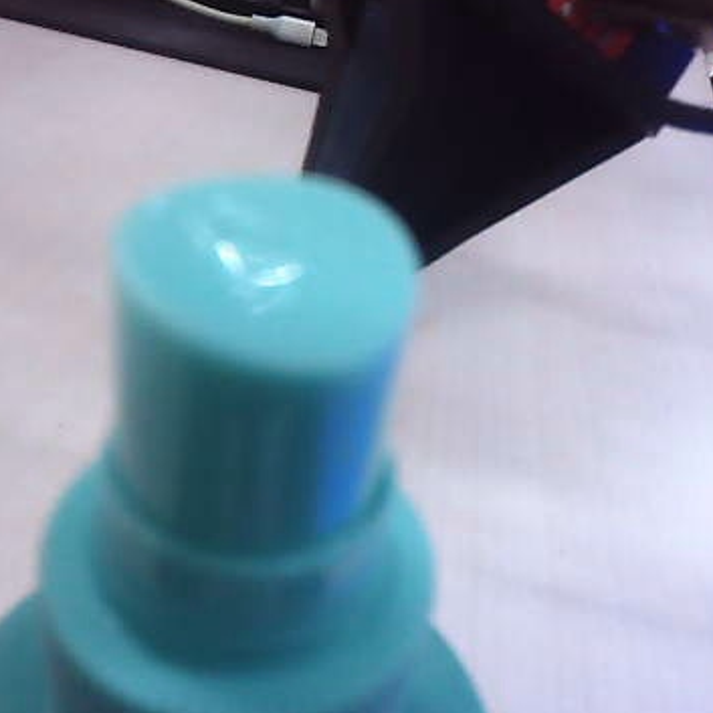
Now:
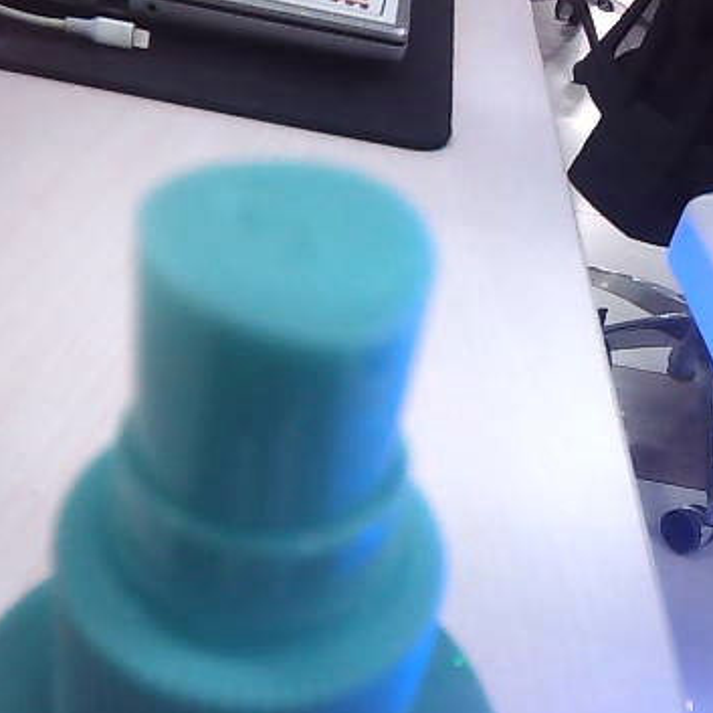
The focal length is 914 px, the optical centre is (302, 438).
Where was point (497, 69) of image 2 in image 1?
hidden
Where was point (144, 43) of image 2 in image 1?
[322, 42]
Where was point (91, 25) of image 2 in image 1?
[275, 23]
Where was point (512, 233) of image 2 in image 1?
[682, 239]
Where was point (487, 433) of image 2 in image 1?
[663, 427]
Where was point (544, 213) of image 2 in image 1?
out of view
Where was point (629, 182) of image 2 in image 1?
out of view
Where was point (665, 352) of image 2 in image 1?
out of view
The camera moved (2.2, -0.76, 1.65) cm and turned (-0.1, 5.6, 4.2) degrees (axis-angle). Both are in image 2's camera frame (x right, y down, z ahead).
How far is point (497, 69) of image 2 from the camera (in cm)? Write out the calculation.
In image 1: hidden, so can't triangulate
Depth by eye: about 41.0 cm
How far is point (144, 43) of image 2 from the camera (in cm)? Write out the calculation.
In image 1: (322, 42)
Lens distortion: small
With the camera's turn undone = (322, 42) rotated by (0.1, -5.6, -4.2) degrees = (203, 41)
Disparity in x = 203 - 144 = 59 px
Pixels from centre = 203 - 302 = -99 px
Depth = (focal length * move right - pixels from centre * move ahead) / disparity = (914 * 2.2 - (-99) * 1.65) / 59 = (2010.8 - (-163.35)) / 59 = 2174.15 / 59 = 36.9 cm
